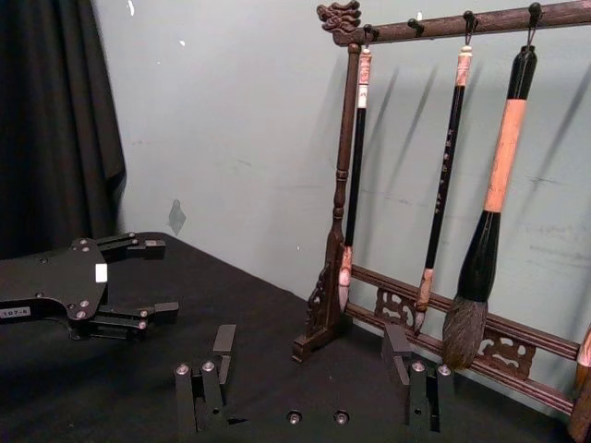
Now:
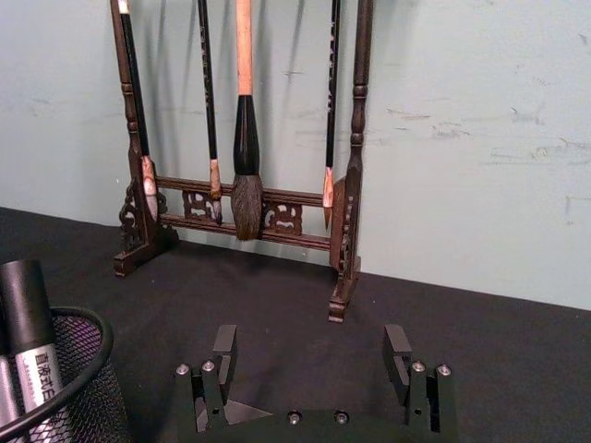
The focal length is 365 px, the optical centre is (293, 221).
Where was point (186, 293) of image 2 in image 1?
[368, 406]
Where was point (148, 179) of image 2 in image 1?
[346, 270]
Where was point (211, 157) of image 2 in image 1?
[427, 266]
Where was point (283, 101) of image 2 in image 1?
[520, 210]
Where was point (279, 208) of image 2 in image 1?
[501, 340]
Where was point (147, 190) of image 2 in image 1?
[342, 280]
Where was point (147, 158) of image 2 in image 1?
[349, 249]
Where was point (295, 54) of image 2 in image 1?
[552, 160]
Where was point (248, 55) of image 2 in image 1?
[509, 169]
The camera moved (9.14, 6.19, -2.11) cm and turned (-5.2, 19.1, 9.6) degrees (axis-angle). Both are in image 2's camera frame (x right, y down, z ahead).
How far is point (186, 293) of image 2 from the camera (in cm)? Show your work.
In image 1: (368, 406)
Lens distortion: small
With the camera's turn undone = (368, 406) rotated by (5.2, -19.1, -9.6) degrees = (270, 358)
Disparity in x = 270 - 186 = 84 px
Pixels from centre = 270 - 293 = -23 px
Depth = (focal length × move right - pixels from centre × move ahead) / disparity = (365 × 9.14 - (-23) × (-2.11)) / 84 = (3336.1 - 48.53) / 84 = 3287.57 / 84 = 39.1 cm
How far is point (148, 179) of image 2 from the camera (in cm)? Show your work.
In image 1: (346, 270)
Lens distortion: small
With the camera's turn undone = (346, 270) rotated by (5.2, -19.1, -9.6) degrees = (228, 237)
Disparity in x = 228 - 148 = 80 px
Pixels from centre = 228 - 293 = -65 px
Depth = (focal length × move right - pixels from centre × move ahead) / disparity = (365 × 9.14 - (-65) × (-2.11)) / 80 = (3336.1 - 137.15) / 80 = 3198.95 / 80 = 40.0 cm
